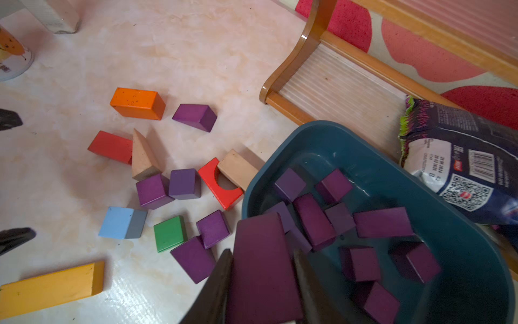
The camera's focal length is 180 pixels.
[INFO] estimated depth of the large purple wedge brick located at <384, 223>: 21 cm
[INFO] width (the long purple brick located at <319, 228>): 3 cm
